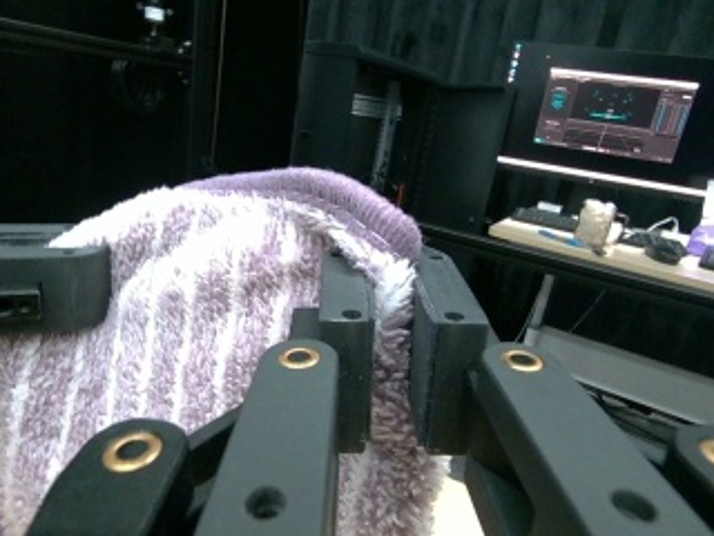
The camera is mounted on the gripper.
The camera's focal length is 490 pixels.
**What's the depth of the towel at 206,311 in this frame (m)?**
0.135m

